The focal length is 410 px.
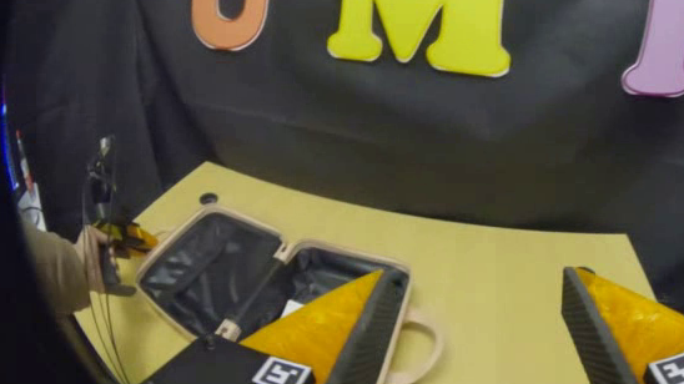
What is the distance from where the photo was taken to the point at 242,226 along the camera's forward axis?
802 mm

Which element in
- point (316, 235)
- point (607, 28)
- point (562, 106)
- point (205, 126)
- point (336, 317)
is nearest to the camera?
point (336, 317)

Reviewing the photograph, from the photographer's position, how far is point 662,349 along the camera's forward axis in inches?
2.88

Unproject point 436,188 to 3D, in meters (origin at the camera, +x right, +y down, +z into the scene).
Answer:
(0.203, -0.007, 0.838)

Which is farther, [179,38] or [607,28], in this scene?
[179,38]

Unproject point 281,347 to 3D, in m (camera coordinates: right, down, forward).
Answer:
(-0.023, 0.054, 0.112)

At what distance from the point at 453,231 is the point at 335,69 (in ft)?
1.548

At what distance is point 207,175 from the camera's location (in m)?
1.095

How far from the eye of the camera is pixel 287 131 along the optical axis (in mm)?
940

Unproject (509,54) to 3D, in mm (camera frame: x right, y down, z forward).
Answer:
(291, -274, 605)

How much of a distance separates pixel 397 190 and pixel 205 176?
1.832 ft

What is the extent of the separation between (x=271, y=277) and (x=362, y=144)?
0.381m

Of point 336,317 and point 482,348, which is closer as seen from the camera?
point 336,317

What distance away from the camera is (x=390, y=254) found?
2.626 feet

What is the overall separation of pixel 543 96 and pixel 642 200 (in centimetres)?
37.6

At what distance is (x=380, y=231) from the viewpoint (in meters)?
0.872

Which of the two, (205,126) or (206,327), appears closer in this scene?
(206,327)

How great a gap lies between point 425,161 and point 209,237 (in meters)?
0.488

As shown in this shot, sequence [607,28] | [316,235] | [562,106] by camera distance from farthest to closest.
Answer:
[316,235] > [562,106] > [607,28]

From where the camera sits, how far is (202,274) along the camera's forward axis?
68.1cm

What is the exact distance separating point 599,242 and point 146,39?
4.534 feet

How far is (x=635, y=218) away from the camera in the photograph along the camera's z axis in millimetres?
708

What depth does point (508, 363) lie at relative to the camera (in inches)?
21.29
